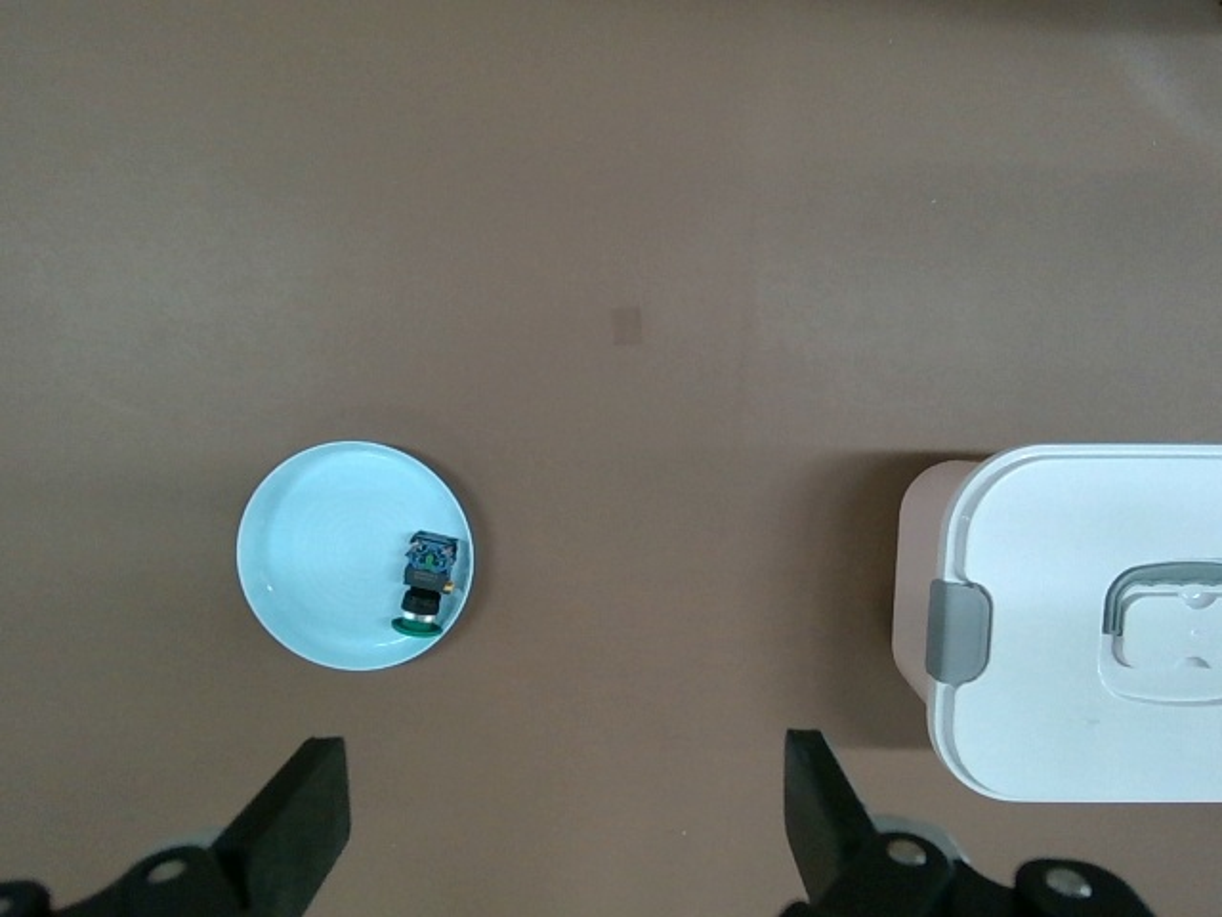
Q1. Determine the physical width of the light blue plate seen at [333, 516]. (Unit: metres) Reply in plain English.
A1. The light blue plate seen at [333, 516] is roughly 0.184 metres across.

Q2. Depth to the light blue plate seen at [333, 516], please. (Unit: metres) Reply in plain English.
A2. From the viewpoint of this photo, the light blue plate seen at [333, 516] is 0.592 metres away.

